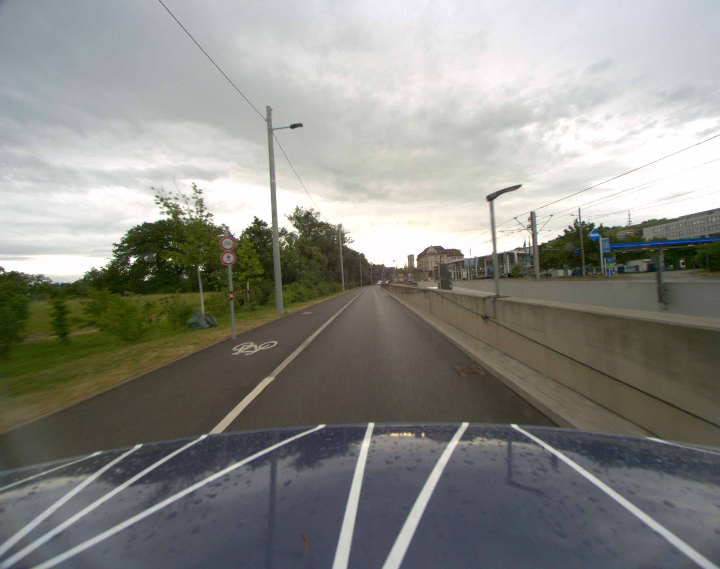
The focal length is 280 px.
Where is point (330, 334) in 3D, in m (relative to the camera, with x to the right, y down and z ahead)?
(-0.95, 1.64, 9.07)

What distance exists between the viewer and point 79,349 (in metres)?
9.03

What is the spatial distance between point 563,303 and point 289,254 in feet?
95.3

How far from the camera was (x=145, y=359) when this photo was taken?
6909 millimetres

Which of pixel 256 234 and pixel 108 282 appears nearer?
pixel 256 234

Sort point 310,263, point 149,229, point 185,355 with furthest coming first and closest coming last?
point 149,229 > point 310,263 > point 185,355

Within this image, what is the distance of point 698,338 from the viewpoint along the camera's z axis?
9513mm

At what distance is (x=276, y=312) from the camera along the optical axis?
17605mm

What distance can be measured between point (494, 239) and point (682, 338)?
1107cm

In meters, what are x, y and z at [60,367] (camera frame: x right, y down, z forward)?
(-6.92, 1.93, 6.77)

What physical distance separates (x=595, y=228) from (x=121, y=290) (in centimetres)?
10526

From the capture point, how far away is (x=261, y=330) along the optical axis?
10199 millimetres

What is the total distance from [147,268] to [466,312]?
92.8 meters

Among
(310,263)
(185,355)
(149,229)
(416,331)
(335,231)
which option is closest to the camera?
(185,355)

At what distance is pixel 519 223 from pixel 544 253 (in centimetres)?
2900

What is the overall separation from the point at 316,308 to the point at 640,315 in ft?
54.0

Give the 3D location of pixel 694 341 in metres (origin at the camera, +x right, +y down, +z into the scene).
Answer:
(12.25, 2.09, 9.63)

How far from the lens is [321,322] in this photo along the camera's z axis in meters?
11.5

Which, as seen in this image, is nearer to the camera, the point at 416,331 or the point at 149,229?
the point at 416,331

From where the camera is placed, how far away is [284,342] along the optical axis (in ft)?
26.3

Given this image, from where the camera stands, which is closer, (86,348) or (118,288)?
(86,348)

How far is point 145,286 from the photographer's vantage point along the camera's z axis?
249 feet

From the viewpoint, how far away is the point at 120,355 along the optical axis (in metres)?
7.67
